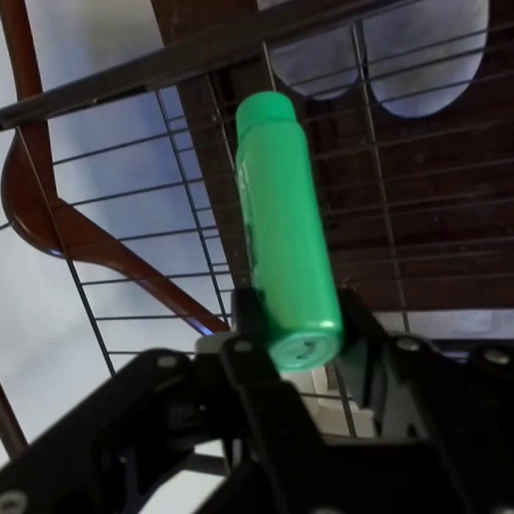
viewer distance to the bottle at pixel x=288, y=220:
6.3 inches
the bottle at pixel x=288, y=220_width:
0.9 inches
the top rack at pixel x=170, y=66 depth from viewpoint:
11.2 inches
